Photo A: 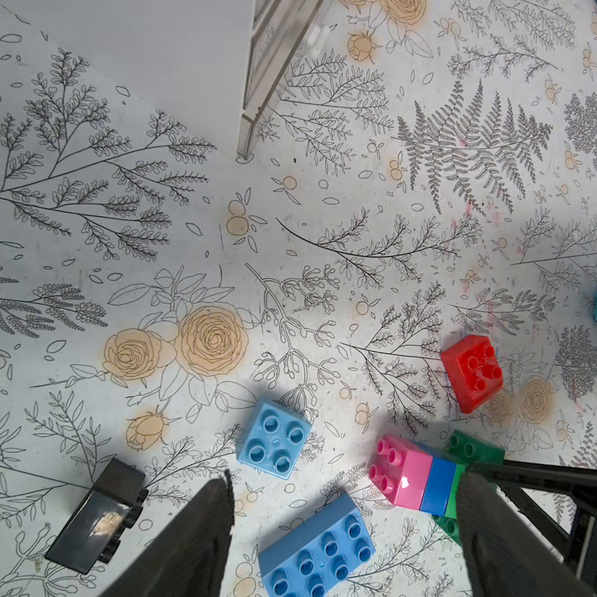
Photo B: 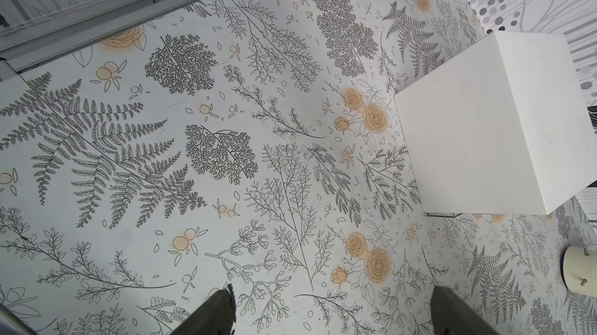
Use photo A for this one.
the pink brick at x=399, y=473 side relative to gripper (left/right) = right
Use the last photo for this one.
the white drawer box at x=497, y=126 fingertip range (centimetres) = 23.2
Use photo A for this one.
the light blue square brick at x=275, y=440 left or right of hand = left
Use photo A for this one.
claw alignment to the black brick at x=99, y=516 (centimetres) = left 10.7, then down 6.0
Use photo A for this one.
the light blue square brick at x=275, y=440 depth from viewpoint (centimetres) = 18.9
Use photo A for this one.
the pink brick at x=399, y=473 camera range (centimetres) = 20.5
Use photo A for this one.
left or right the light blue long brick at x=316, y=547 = left
